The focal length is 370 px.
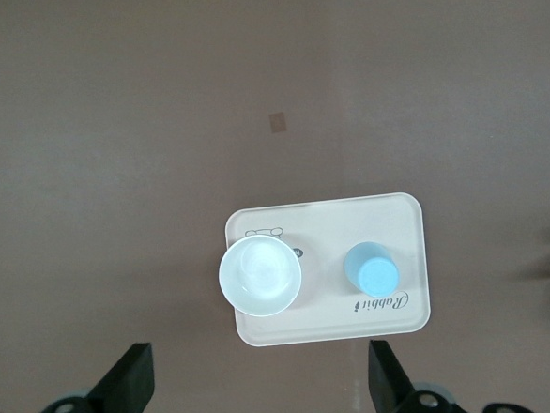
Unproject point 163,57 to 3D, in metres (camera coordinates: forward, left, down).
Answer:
(0.572, 0.173, -0.232)

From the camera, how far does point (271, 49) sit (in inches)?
22.09

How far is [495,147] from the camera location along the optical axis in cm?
54.7

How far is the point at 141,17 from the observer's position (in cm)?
57.2

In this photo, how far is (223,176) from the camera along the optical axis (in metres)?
0.574

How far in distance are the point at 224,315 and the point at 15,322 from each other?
0.348 m

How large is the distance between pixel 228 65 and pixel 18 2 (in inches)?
13.64

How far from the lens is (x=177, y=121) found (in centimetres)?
57.5

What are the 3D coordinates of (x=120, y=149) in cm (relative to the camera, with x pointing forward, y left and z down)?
(58.3, 24.5, -9.0)

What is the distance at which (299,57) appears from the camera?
0.559 metres

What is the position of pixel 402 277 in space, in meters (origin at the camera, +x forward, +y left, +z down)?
(0.560, -0.199, 0.111)

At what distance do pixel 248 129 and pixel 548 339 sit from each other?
0.574 m

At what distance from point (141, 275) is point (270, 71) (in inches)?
15.03

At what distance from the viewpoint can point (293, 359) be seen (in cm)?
57.7

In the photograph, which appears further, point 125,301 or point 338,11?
point 125,301

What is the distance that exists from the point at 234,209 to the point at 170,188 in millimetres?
107

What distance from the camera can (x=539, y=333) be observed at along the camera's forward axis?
55.2 centimetres

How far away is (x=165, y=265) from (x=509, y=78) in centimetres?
60.6

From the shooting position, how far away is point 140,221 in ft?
1.921

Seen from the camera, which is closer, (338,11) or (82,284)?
(338,11)
